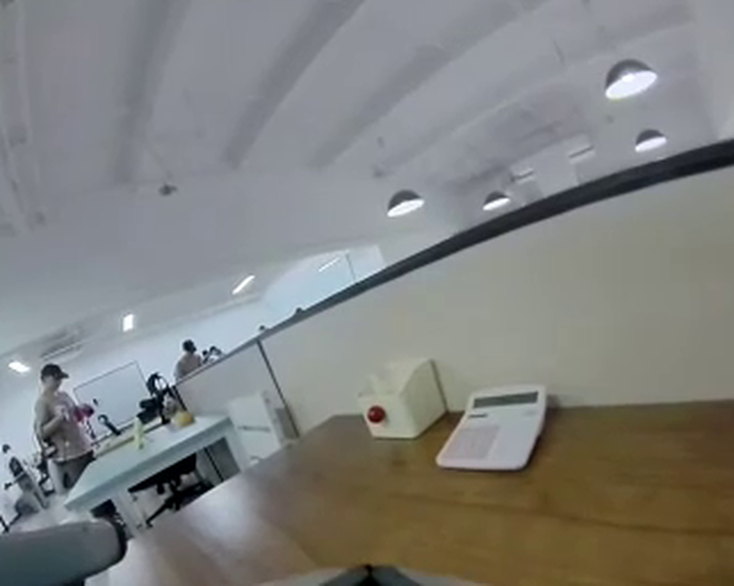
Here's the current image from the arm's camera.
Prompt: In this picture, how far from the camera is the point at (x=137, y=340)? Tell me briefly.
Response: Seen from the camera, the point at (x=137, y=340) lies at a depth of 474.6 centimeters.

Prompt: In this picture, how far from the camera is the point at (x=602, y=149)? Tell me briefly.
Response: Seen from the camera, the point at (x=602, y=149) lies at a depth of 401.1 centimeters.

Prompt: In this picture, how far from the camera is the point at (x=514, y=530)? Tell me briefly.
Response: Seen from the camera, the point at (x=514, y=530) lies at a depth of 23.3 centimeters.

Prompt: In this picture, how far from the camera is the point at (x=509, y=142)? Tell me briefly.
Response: Seen from the camera, the point at (x=509, y=142) lies at a depth of 482.6 centimeters.

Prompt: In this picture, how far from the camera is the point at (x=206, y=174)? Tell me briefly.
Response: Seen from the camera, the point at (x=206, y=174) lies at a depth of 408.6 centimeters.

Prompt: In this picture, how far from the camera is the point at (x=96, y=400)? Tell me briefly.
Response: Seen from the camera, the point at (x=96, y=400) lies at a depth of 412.2 centimeters.

